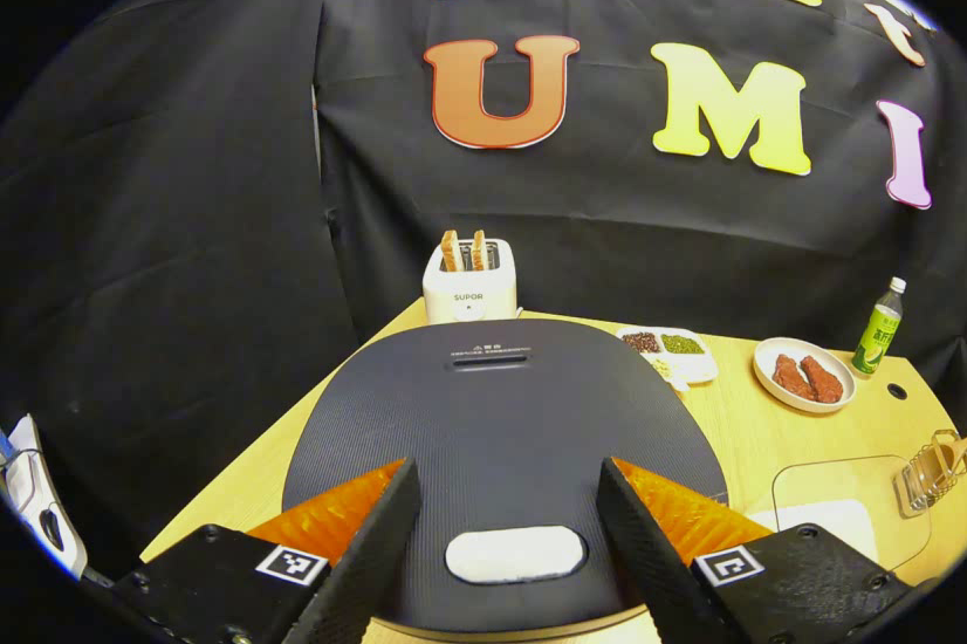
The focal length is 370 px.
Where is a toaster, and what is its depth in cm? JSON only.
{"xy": [470, 296], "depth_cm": 45.3}
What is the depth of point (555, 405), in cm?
18.8
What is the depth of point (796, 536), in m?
0.06
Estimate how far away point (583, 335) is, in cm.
25.0
